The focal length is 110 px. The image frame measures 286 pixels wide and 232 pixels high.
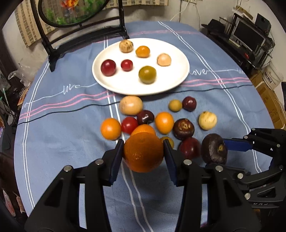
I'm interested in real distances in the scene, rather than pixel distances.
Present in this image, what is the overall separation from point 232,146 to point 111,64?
0.948 ft

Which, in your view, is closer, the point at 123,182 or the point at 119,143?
the point at 119,143

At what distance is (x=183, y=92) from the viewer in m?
0.242

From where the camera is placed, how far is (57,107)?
0.224 meters

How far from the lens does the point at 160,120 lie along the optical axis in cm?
18.3

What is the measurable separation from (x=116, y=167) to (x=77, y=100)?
8.46 inches

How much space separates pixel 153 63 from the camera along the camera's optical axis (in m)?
0.284

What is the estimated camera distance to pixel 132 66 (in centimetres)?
27.8

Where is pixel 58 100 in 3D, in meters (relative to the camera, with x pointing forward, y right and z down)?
(0.234, -0.229, -0.035)

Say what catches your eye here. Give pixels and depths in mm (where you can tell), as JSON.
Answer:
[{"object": "tan oval fruit", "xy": [131, 105], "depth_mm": 197}, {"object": "white round plate", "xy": [111, 83]}, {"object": "large round orange", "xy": [143, 152], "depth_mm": 98}, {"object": "pale cream round fruit", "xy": [207, 120], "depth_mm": 180}, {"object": "red tomato-like fruit", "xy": [129, 124], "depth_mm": 182}, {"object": "blue striped tablecloth", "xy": [62, 135], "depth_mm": 191}]

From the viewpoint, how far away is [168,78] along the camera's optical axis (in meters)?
0.256

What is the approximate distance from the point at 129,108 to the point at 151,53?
0.215m

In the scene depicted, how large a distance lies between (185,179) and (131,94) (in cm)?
16.9

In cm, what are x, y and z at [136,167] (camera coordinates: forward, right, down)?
(9.8, -0.7, 5.3)

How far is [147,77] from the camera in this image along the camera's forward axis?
22.3 cm

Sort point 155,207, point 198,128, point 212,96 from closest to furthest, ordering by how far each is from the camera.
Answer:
point 155,207, point 198,128, point 212,96

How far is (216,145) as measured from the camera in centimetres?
11.0

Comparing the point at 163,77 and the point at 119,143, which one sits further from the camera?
the point at 163,77
